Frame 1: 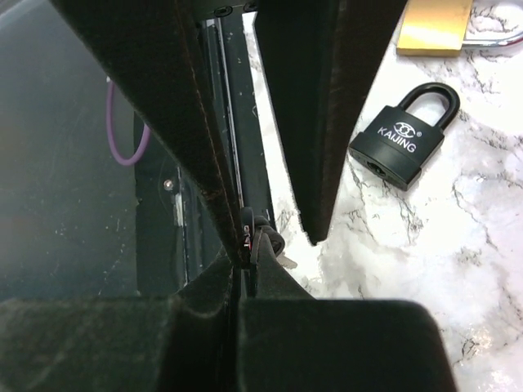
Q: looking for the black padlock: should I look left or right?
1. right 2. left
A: 1
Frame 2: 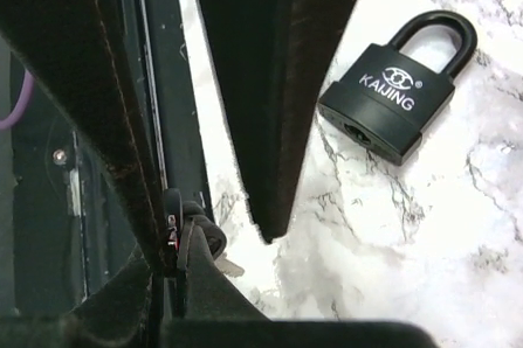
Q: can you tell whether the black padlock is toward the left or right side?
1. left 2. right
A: 2
